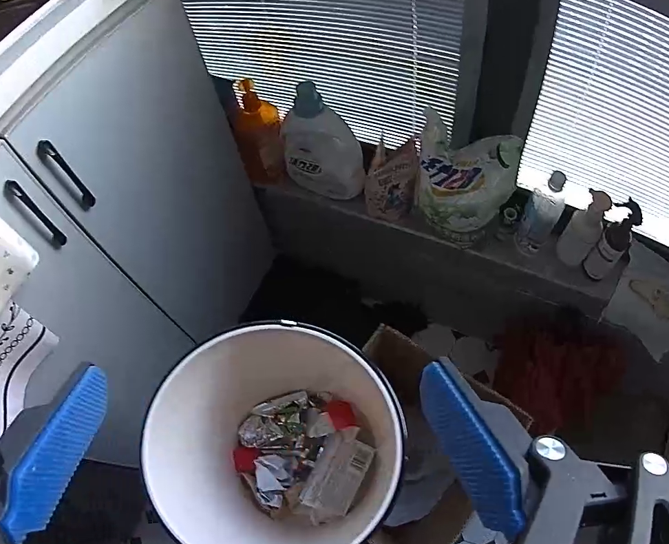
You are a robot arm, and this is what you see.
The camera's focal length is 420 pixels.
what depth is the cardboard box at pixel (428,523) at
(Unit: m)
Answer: 0.698 m
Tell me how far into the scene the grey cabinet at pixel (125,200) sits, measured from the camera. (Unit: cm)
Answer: 54.4 cm
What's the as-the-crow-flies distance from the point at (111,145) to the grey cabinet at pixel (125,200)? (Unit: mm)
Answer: 91 mm
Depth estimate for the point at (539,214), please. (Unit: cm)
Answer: 67.1 cm
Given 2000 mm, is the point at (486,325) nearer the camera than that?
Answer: Yes
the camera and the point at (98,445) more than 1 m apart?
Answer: No
